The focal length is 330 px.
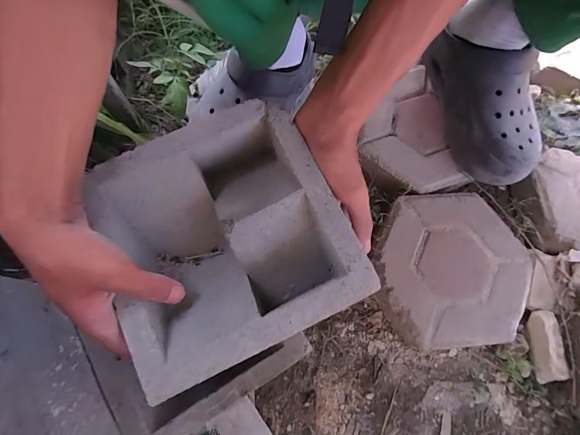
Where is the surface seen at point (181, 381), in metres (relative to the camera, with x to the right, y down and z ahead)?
(-0.081, 0.122, 0.245)

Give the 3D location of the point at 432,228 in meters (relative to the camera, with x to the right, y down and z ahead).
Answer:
(0.191, 0.015, 0.441)

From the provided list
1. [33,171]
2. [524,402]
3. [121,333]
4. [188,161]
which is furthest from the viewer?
[524,402]

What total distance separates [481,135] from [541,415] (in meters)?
0.365

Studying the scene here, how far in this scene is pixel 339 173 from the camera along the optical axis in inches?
11.00

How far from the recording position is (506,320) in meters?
0.402

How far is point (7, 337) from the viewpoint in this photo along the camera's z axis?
25.0 cm

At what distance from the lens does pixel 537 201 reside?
0.459 metres

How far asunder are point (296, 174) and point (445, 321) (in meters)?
0.275

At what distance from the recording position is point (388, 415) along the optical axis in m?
0.421

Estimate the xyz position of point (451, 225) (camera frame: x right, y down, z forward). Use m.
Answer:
(0.219, 0.010, 0.445)

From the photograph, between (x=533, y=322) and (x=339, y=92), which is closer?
(x=339, y=92)

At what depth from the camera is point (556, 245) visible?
449 millimetres

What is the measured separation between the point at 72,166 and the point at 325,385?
15.02 inches

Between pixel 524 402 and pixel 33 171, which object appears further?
pixel 524 402

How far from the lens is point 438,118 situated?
18.61 inches

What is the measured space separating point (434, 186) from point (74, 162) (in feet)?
1.406

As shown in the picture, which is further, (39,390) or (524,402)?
(524,402)

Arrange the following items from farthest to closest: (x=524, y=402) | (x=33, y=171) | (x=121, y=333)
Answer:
(x=524, y=402) > (x=121, y=333) > (x=33, y=171)

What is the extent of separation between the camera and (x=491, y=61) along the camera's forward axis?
41.7 cm

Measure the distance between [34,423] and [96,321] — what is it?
0.078 meters

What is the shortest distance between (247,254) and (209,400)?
161 millimetres

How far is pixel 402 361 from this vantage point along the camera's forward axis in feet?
1.446
